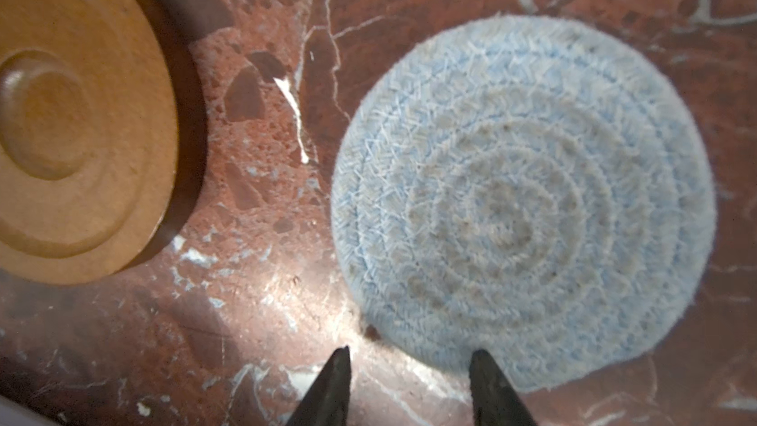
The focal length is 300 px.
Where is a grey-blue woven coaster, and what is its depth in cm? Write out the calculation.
Pixel: (523, 207)
Opposite edges: (341, 267), (700, 136)
Apparent span = sqrt((700 - 341)**2 + (267 - 136)**2) = 382 px
Actual span ~ 10.8 cm
Distance = focal length * actual span / apparent span = 300 * 10.8 / 382 = 8.5 cm
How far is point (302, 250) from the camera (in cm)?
10.6
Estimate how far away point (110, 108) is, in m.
0.098
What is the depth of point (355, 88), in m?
0.096
